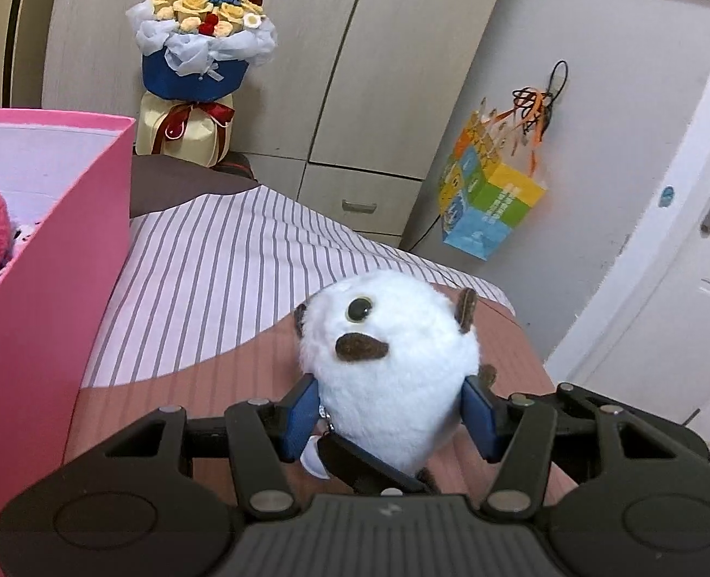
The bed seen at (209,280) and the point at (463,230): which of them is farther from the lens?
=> the point at (463,230)
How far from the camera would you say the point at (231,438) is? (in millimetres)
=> 84 millimetres
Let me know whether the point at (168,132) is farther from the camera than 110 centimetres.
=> no
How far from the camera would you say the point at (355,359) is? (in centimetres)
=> 13.5 centimetres
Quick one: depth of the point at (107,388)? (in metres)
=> 0.198 metres
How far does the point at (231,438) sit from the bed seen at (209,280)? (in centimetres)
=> 23.1 centimetres
